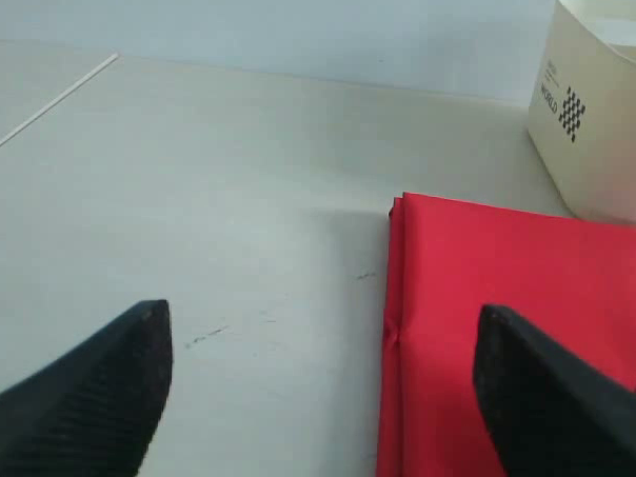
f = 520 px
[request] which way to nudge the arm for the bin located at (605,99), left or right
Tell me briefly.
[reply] Measured against the claw, the bin located at (605,99) lies right.
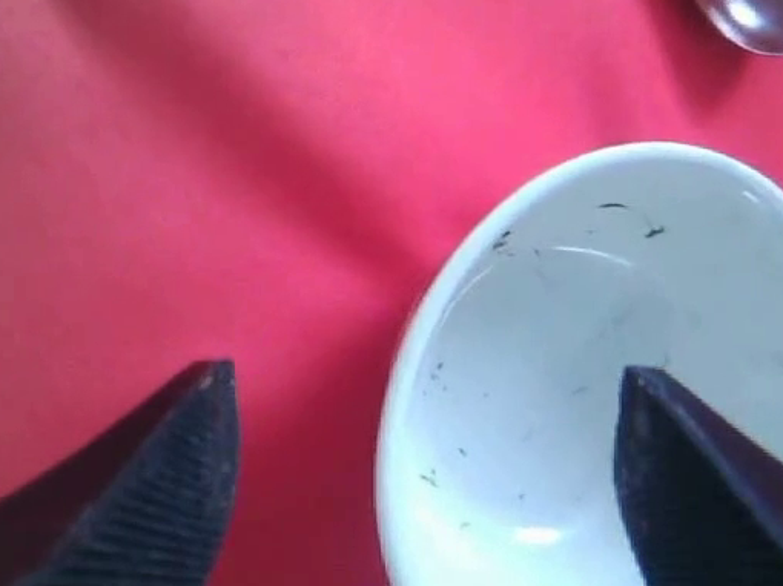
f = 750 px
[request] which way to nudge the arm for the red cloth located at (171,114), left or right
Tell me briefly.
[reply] Measured against the claw, the red cloth located at (171,114) lies left.
